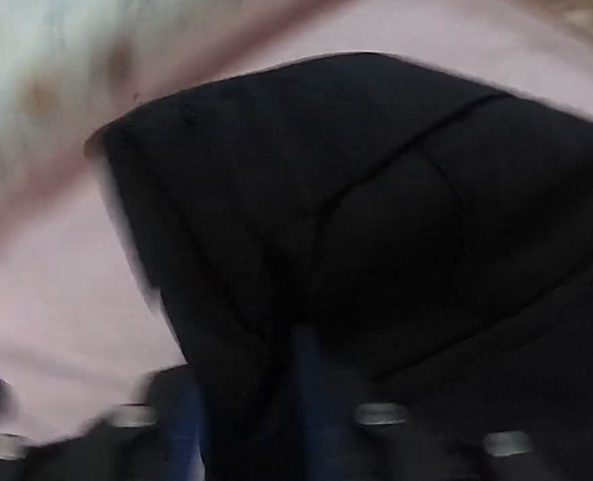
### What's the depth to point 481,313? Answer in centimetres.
Estimated at 16.8 centimetres.

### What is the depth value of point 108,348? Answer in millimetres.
I'd say 250 millimetres.

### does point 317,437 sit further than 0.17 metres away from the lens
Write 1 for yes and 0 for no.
0

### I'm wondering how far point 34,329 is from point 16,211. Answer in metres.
I get 0.114 metres.

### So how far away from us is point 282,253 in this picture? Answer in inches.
Maybe 5.5 inches.

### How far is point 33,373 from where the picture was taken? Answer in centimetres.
Roughly 24.5 centimetres from the viewpoint.

